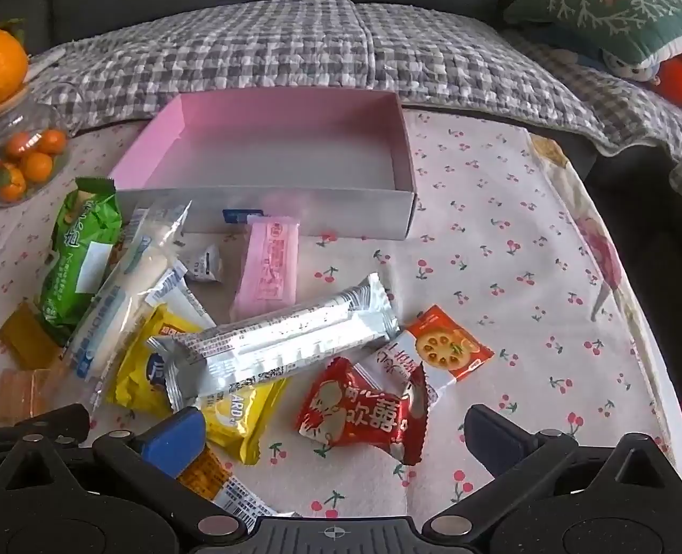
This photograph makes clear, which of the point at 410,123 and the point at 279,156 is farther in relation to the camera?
the point at 410,123

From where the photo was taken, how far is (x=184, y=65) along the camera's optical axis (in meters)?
0.43

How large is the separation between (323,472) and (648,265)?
0.60 meters

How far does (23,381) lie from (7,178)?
0.30m

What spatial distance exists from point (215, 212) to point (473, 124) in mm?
318

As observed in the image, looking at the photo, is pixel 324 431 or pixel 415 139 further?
pixel 415 139

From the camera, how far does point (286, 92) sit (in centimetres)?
40.2

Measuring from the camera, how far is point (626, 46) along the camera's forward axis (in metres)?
0.44

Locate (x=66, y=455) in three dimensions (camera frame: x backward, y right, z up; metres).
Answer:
(-0.069, -0.063, -0.040)

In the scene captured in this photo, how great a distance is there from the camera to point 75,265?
0.717ft

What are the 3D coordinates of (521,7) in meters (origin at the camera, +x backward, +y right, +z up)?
(-0.658, 0.392, 0.602)

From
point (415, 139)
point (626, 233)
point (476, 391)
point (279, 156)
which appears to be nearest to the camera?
point (476, 391)

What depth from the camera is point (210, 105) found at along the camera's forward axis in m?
0.41

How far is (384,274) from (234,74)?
0.33 metres

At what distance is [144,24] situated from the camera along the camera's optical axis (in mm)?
706

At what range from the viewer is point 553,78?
0.48 metres

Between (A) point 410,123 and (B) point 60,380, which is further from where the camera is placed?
(A) point 410,123

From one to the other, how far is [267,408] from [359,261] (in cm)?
12.9

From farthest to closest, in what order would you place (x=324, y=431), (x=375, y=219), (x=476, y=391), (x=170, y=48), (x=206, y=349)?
(x=170, y=48), (x=375, y=219), (x=476, y=391), (x=324, y=431), (x=206, y=349)

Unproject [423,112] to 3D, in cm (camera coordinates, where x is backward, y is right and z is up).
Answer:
(-43.9, 9.7, 19.8)

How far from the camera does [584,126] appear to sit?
0.43 metres

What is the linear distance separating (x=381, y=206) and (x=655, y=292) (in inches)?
19.07

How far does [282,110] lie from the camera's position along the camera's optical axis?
41.5cm
